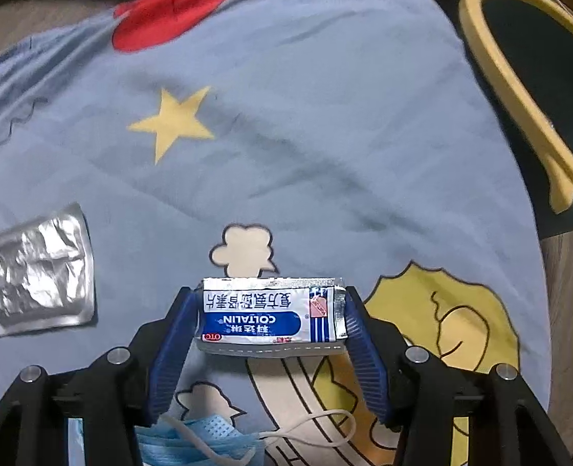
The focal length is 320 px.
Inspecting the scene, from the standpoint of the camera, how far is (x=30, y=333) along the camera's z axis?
0.138 meters

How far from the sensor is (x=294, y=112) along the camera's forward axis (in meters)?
0.166

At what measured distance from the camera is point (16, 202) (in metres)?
0.157

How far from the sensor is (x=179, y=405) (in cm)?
13.3

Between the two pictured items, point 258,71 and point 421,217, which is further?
point 258,71

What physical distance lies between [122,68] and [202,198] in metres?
0.122

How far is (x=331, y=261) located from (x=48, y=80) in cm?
24.6

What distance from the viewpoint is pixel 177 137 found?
0.544 feet

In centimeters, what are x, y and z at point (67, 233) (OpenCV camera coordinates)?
(-12.7, 0.1, 15.2)

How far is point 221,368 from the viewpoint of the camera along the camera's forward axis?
0.452 feet

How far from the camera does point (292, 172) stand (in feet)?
0.522

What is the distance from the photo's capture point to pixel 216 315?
0.380 feet

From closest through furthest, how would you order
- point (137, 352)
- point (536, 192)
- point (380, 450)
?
point (137, 352), point (380, 450), point (536, 192)

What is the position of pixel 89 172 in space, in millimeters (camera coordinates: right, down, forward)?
(-120, -36, 162)

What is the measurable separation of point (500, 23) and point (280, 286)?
34.0 centimetres

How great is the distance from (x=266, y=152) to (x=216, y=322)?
0.299ft

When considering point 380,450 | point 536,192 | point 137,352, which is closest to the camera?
point 137,352

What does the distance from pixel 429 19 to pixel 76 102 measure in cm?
26.8

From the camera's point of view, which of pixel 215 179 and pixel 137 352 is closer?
pixel 137 352

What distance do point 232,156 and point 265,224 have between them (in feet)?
0.135

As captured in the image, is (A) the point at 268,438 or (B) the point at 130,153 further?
(B) the point at 130,153

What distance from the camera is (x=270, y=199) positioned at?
15.7 centimetres

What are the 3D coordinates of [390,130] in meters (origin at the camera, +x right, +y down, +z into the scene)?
(0.059, -0.056, 0.163)
